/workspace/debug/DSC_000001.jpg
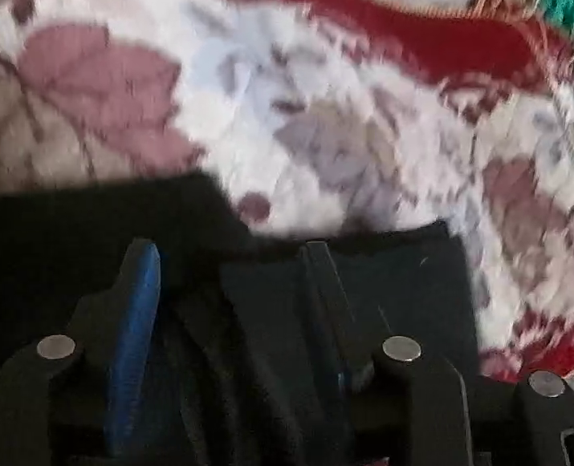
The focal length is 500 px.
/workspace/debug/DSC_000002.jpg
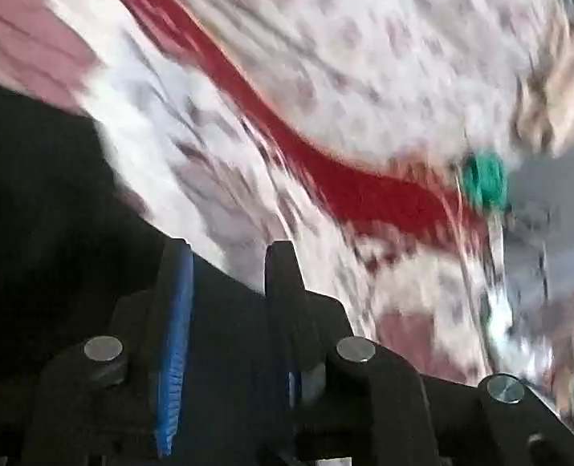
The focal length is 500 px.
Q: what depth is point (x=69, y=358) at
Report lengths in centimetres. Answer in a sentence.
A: It's about 7.6 cm away.
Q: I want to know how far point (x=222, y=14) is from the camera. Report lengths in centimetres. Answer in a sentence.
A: Point (x=222, y=14) sits about 47.3 cm away.
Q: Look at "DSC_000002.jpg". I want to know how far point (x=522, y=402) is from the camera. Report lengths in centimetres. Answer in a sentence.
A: That's 7.6 cm.
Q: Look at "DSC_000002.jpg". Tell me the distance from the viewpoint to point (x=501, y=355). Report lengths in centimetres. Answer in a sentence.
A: The camera is 63.0 cm from point (x=501, y=355).
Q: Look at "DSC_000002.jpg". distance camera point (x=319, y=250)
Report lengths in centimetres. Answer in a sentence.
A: That's 45.8 cm.
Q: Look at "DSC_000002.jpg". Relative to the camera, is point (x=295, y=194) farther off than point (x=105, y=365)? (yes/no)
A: yes
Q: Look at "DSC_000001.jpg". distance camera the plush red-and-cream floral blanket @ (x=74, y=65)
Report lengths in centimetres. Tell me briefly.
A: Depth: 20.9 cm.
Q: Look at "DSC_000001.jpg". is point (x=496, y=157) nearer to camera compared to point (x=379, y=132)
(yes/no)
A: no
